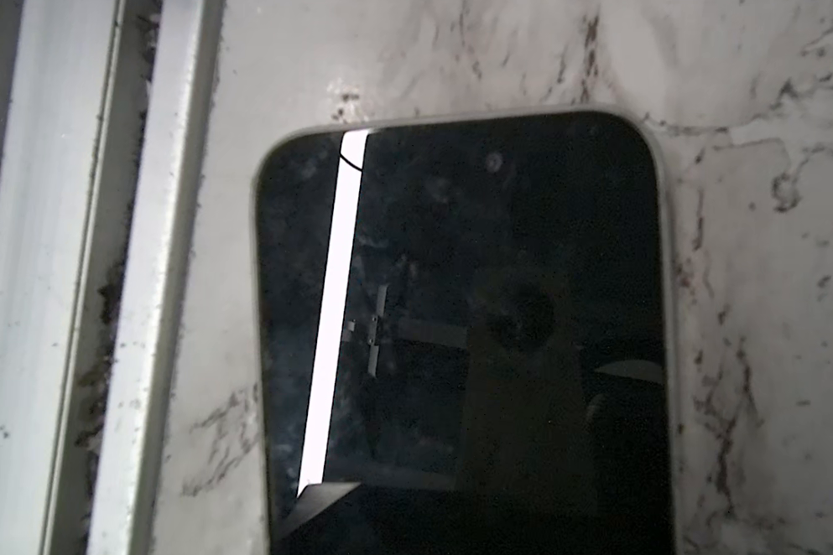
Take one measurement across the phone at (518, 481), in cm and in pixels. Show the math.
True span ≈ 7.4 cm
Opposite edges: (268, 490), (670, 476)
Apparent span = √((670 - 268)² + (490 - 476)²) = 402 px
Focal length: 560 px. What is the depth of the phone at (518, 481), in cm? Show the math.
Distance = focal length · true span / apparent span = 560 · 7.4 / 402 = 10.3 cm
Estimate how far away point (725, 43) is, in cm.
10.2
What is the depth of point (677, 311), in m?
0.102
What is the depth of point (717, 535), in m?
0.100
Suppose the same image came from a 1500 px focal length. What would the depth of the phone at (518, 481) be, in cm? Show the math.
Distance = focal length · true span / apparent span = 1500 · 7.4 / 402 = 27.6 cm
